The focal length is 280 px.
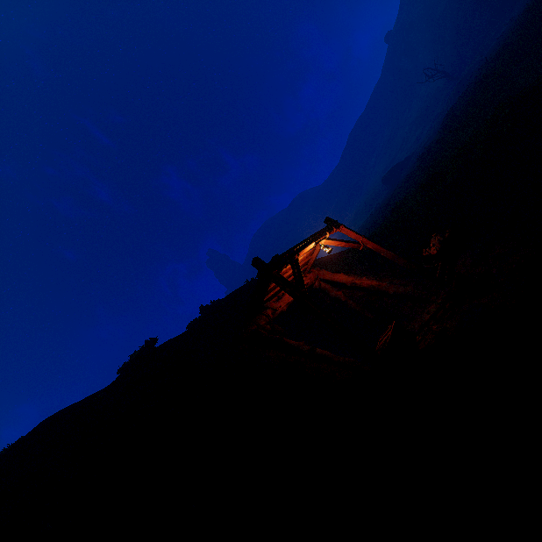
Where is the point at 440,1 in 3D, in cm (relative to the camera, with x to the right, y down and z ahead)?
(3274, -5189, 5430)

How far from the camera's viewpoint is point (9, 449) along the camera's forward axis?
26.3 feet

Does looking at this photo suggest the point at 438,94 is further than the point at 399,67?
No

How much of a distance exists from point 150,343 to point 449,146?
2276cm

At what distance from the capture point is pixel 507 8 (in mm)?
36957

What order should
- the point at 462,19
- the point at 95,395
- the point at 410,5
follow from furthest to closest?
1. the point at 410,5
2. the point at 462,19
3. the point at 95,395

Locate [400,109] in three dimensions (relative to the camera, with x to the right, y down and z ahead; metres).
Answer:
(36.20, -45.08, 78.62)

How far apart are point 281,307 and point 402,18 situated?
95.4 metres

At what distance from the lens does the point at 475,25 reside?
42.9 metres

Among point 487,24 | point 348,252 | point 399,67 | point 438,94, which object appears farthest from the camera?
point 399,67

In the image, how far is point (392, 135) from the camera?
78.7 meters

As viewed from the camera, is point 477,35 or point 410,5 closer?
point 477,35

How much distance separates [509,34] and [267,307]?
36.4 meters

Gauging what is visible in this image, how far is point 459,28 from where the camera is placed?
153ft

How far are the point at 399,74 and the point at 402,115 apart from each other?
11594 millimetres

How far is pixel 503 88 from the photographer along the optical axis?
18.0 m

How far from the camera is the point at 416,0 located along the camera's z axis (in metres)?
66.1

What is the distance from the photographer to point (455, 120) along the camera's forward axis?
81.4 ft

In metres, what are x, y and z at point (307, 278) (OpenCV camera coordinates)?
(1.47, 0.33, 11.31)

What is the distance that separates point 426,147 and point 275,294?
3484 cm

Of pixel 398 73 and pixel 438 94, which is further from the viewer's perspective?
pixel 398 73

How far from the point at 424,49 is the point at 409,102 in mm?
13482

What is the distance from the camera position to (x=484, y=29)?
4168cm
